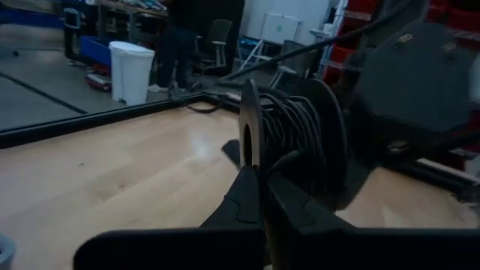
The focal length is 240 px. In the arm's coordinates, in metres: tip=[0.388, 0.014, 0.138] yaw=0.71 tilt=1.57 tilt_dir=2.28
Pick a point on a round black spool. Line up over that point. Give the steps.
Round black spool: at (289, 142)
Where the gripper would land: (264, 179)
Error right in the image ≈ 0.008 m
Error up in the image ≈ 0.011 m
Image right, in the arm's axes = (cos(yaw), sin(yaw)) = (cos(0.71), sin(0.71)) = (0.758, 0.652)
Image up, in the arm's axes = (-sin(yaw), cos(yaw)) = (-0.652, 0.758)
Move = error right · image right + error up · image up = 0.008 · (0.758, 0.652) + 0.011 · (-0.652, 0.758) = (-0.001, 0.014) m
New position = tip + move = (0.388, 0.014) + (-0.001, 0.014) = (0.387, 0.028) m
Distance to move = √((-0.001)² + 0.014²) = 0.014 m
Lined up to begin with (within 0.02 m)? 0.014 < 0.02, so yes
